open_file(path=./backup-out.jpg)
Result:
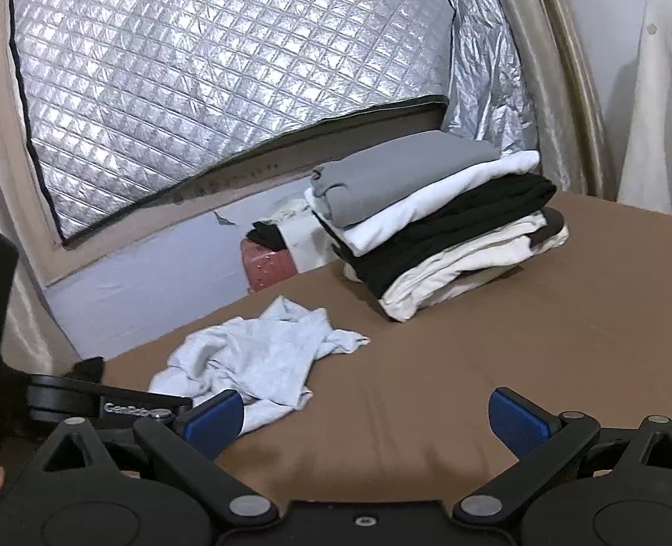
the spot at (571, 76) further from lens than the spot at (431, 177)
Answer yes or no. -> yes
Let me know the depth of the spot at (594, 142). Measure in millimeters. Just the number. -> 998
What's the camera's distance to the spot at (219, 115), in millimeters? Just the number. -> 939
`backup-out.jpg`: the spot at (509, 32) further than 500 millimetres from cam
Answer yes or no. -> yes
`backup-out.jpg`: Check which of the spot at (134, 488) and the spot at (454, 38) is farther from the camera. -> spot at (454, 38)
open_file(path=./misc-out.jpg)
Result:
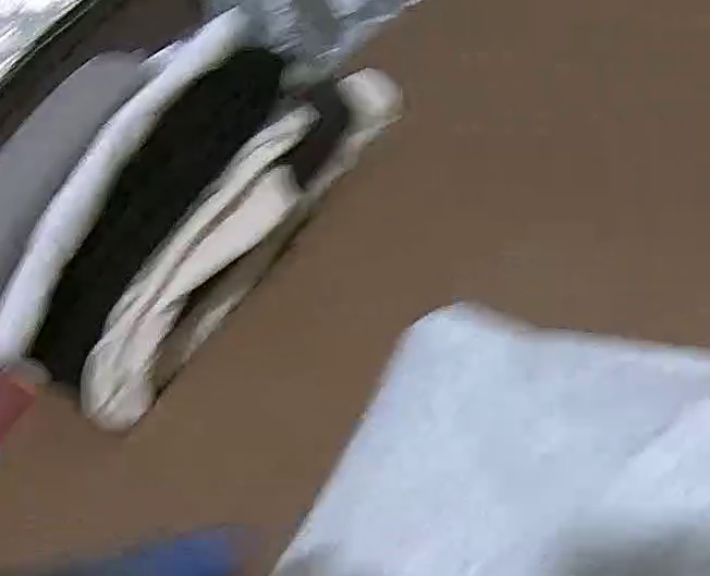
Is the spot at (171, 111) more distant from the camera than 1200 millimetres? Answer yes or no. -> no
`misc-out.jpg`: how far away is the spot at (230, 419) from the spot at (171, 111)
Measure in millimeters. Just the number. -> 242
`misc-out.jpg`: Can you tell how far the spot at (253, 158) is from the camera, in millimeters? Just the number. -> 611
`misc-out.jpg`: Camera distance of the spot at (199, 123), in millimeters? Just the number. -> 602
